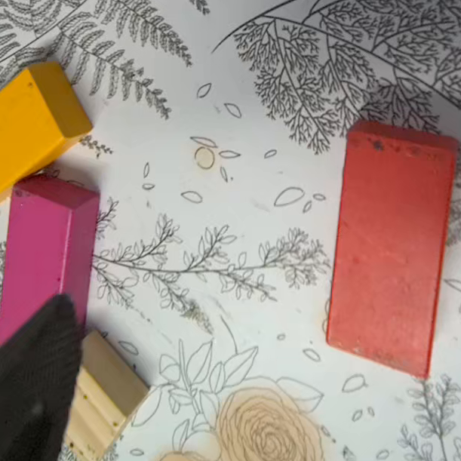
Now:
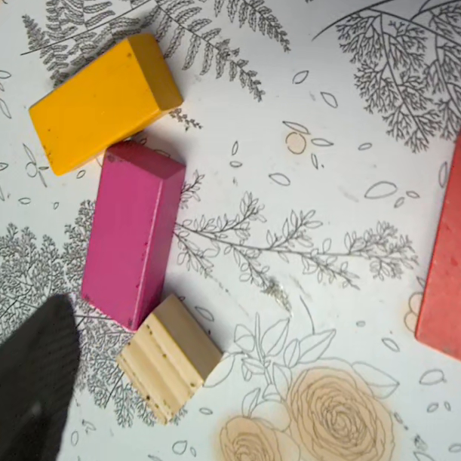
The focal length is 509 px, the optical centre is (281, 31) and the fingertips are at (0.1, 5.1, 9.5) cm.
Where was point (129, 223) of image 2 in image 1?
[43, 260]
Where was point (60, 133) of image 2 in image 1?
out of view
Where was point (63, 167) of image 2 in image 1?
out of view
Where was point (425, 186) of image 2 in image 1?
[329, 187]
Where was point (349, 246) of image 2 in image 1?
[264, 257]
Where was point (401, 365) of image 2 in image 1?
[323, 375]
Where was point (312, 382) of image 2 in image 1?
[240, 405]
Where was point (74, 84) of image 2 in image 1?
out of view
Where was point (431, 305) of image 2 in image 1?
[339, 307]
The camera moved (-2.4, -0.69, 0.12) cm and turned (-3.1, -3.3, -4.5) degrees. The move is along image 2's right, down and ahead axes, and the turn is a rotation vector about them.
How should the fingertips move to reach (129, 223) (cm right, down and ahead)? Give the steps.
In image 1: (43, 260)
Lens distortion: small
Corrected for the turn = (43, 260) rotated by (3.1, 3.3, 4.5) degrees = (67, 205)
Shift in x = 67 − 129 = -62 px
Pixels from centre = 67 − 281 = -214 px
Depth = (focal length × move right − pixels from centre × move ahead) ÷ shift = (509 × (-2.4) − (-214) × 0.12) ÷ (-62) = (-1221.6 − (-25.68)) ÷ (-62) = -1195.92 ÷ (-62) = 19.3 cm
Right of the camera ≈ -5.8 cm
Down from the camera ≈ 6.8 cm
Offset = (right, down, depth) − fingertips = (-5.8, 6.8, 19.3) − (0.1, 5.1, 9.5) = (-5.9, 1.7, 9.8) cm
Would closing now pinch that exact spot? no
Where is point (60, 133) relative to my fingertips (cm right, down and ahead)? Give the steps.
In image 1: out of view, so can't triangulate
Depth ≈ 20.0 cm
Right of the camera ≈ -8.7 cm
Down from the camera ≈ 3.8 cm
Offset = (right, down, depth) − fingertips = (-8.7, 3.8, 20.0) − (0.1, 5.1, 9.5) = (-8.8, -1.3, 10.5) cm
Would closing now pinch that exact spot? no
